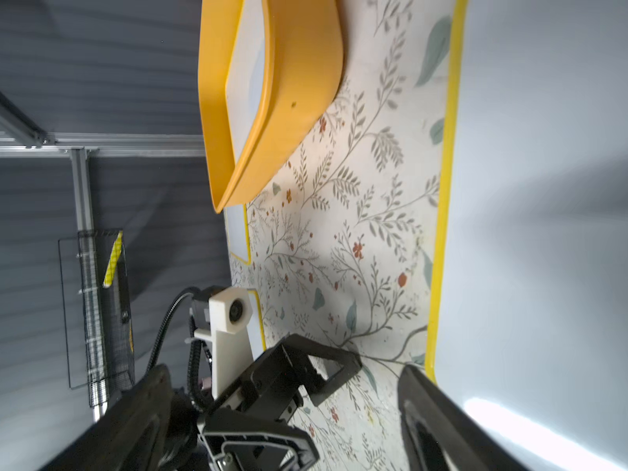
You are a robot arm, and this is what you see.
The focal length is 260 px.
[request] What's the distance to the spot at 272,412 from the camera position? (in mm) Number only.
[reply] 233
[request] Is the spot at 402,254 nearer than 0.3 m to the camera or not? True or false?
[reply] true
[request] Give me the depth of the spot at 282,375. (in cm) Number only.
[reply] 24.8
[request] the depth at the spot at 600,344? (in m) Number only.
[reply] 0.104
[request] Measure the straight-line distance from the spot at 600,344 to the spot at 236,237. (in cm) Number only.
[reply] 62.7
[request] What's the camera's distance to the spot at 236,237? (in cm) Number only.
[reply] 65.3
